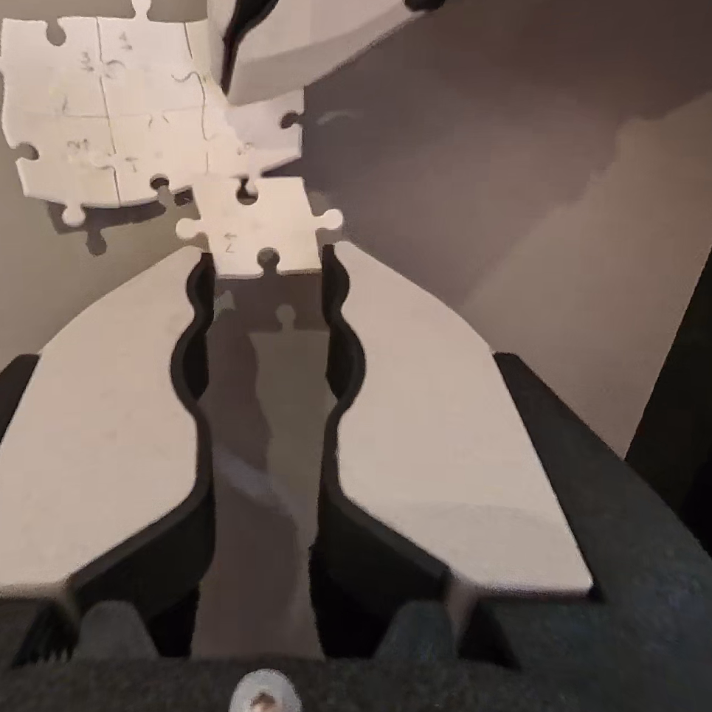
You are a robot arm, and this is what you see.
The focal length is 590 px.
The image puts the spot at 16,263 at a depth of 15.5 cm.
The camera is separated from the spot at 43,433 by 7.5 cm.
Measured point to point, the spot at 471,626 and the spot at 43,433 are 5.7 cm apart.
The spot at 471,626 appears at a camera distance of 6.9 cm.
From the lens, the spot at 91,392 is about 8.2 cm away.
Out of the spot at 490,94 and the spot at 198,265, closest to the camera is the spot at 198,265.
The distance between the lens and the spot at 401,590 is 7.2 cm.
